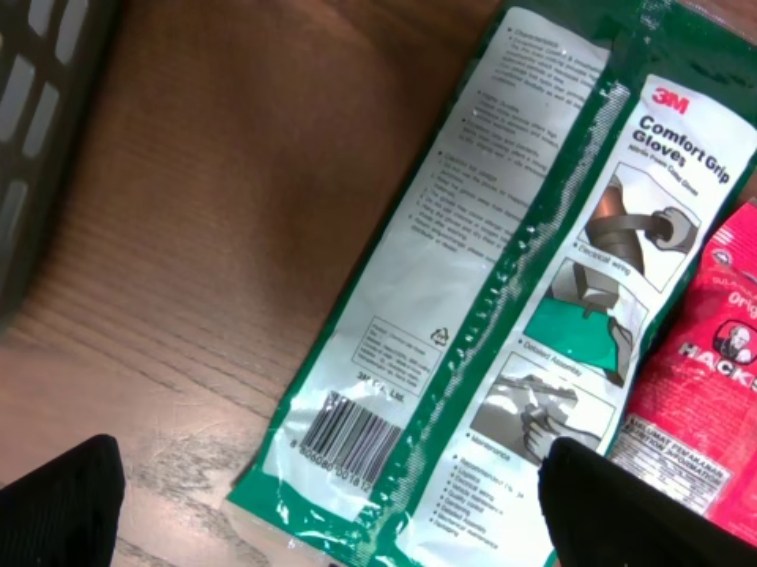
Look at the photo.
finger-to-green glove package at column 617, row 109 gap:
212 mm
